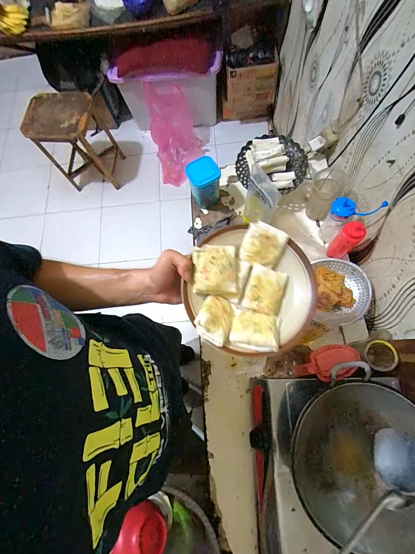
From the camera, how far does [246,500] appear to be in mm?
677

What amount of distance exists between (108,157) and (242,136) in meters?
0.915

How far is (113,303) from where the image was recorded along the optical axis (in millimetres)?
428

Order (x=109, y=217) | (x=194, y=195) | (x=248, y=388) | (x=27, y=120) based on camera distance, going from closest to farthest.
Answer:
(x=248, y=388) < (x=194, y=195) < (x=27, y=120) < (x=109, y=217)

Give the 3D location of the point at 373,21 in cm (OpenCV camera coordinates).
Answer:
(40.3, -61.9, 60.8)

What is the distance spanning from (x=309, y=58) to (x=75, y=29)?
112.9 cm

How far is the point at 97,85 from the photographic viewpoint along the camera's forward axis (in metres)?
1.462

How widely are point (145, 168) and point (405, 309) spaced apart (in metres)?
1.634

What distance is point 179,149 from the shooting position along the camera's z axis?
154.9cm

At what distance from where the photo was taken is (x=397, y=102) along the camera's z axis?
566mm

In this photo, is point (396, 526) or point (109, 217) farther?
point (109, 217)

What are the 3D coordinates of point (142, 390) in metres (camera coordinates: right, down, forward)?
(-0.087, 0.152, 0.337)

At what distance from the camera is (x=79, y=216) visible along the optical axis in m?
1.765

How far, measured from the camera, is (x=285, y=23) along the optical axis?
124.3cm

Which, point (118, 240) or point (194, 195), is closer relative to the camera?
point (194, 195)

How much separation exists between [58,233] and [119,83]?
3.489 feet

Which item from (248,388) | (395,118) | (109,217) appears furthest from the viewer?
(109,217)

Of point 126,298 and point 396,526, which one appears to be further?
point 396,526

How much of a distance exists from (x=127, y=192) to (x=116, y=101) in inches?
21.93

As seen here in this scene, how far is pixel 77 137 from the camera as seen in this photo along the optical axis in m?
1.256

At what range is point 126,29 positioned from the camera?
1.209 metres

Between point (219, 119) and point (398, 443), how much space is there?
6.121 feet

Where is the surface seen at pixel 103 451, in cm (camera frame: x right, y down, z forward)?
(-10.1, 17.0, 24.3)
